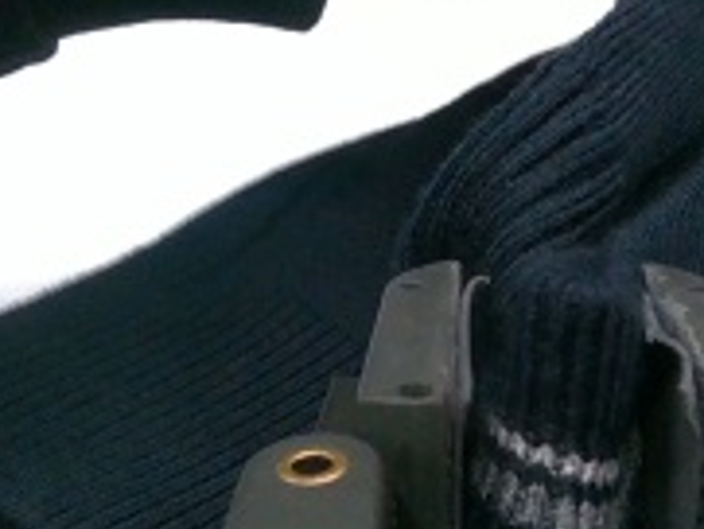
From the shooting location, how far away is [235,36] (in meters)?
0.415

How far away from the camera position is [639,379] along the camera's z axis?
9.2cm

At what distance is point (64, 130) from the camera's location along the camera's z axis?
0.351 m

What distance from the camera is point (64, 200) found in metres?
0.311

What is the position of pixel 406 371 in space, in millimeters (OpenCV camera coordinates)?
(6, 11, 85)

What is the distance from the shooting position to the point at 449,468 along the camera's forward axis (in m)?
0.081

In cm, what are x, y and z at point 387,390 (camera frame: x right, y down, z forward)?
(0.4, 1.2, 8.2)

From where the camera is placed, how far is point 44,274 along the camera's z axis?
279 mm

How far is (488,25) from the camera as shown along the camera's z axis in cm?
41.2

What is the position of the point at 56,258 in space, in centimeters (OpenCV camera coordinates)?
(-9.2, -0.1, 28.4)

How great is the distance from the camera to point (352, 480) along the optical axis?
71 mm

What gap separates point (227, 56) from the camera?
1.308ft
